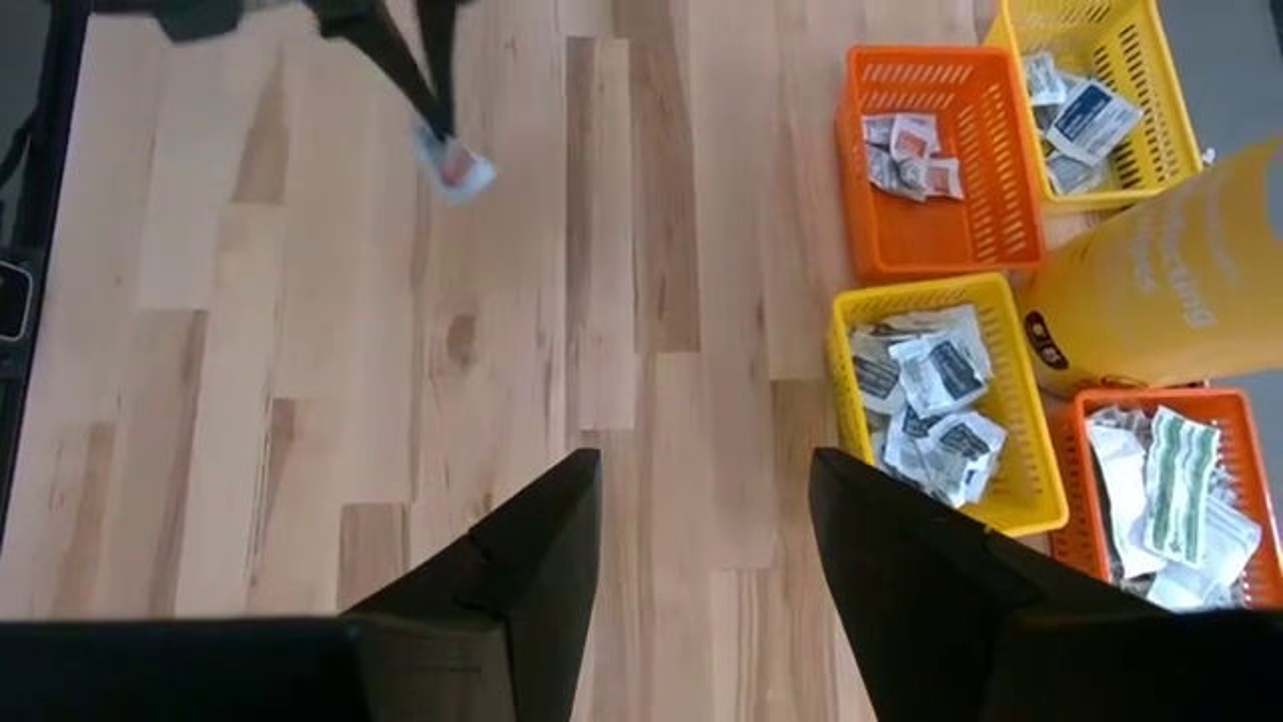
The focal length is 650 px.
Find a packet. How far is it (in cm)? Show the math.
Location: (1097, 119)
Endpoints: (1064, 106), (1117, 142)
Size in pixels = √((1117 - 1064)² + (142 - 106)²) = 64 px
Real size ≈ 4.4 cm
Distance from the camera = focal length × real size / size in pixels = 650 × 4.4 / 64 = 44.7 cm
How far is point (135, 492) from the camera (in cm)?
37.6
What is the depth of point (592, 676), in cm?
38.2
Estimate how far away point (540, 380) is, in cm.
41.2
